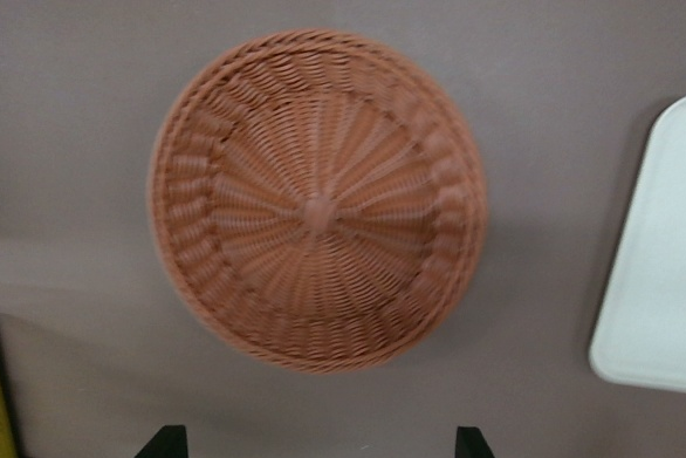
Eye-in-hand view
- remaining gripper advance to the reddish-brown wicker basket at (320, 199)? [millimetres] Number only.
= 280
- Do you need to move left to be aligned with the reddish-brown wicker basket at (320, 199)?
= Yes
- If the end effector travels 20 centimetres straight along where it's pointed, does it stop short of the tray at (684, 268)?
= Yes
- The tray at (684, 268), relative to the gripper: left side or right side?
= right
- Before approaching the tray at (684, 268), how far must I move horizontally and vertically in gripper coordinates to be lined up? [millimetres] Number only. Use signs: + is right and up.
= 311, 27
